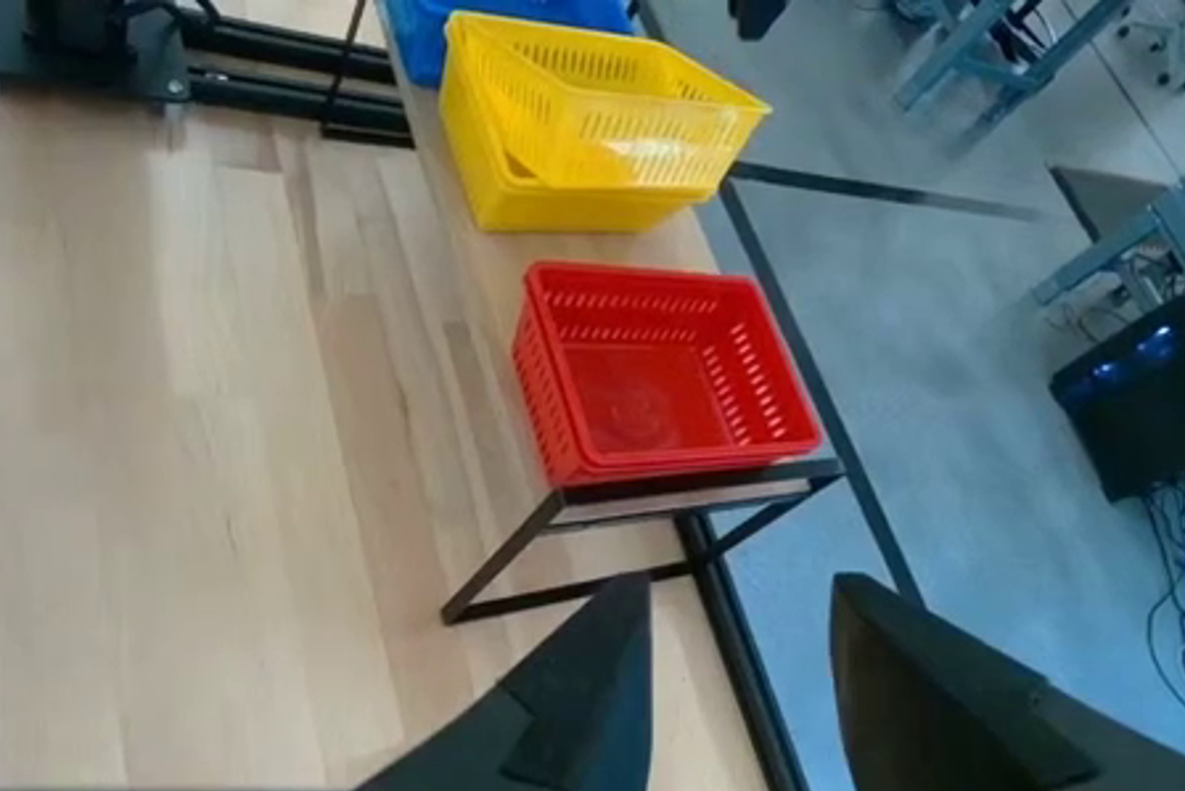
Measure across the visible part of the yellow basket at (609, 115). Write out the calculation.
Real size: about 16.9 cm
Edge pixels: (477, 93), (746, 136)
Apparent size = sqrt((746 - 477)^2 + (136 - 93)^2) = 272 px
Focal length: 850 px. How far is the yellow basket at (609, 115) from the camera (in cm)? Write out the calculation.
Depth = focal length * real size / apparent size = 850 * 16.9 / 272 = 52.8 cm
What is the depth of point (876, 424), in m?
2.241
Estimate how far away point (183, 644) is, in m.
0.461
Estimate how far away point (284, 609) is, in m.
0.497
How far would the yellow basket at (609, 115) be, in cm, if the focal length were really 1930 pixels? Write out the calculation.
Depth = focal length * real size / apparent size = 1930 * 16.9 / 272 = 119.9 cm
